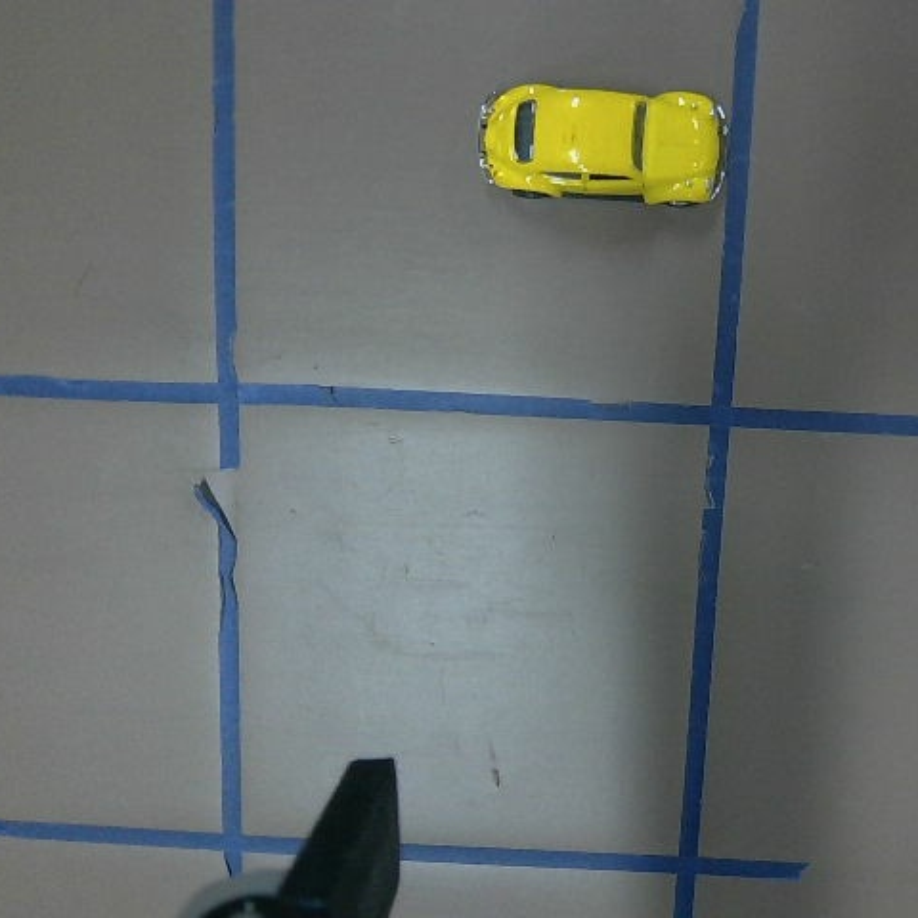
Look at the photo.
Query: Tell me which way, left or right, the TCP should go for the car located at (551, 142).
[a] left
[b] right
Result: [a] left
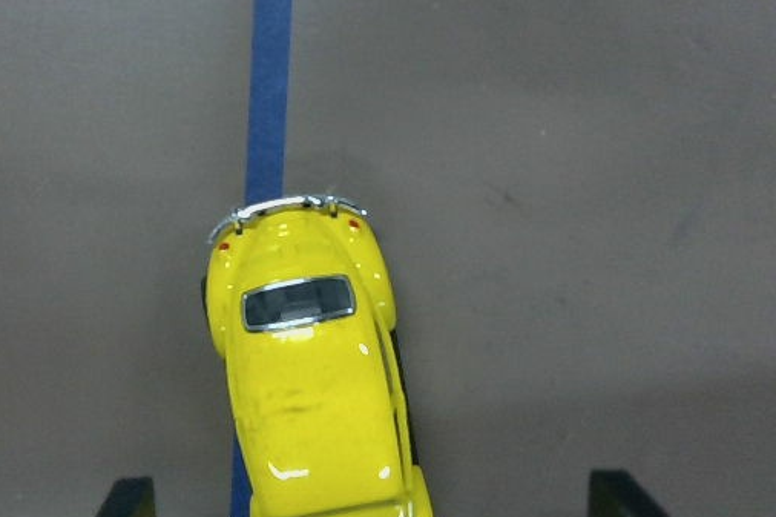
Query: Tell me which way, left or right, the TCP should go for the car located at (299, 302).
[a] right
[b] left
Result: [b] left
